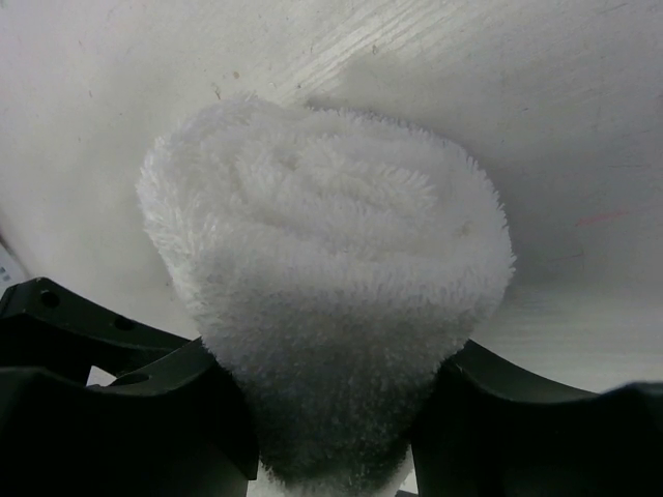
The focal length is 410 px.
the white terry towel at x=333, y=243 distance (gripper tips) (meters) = 0.065
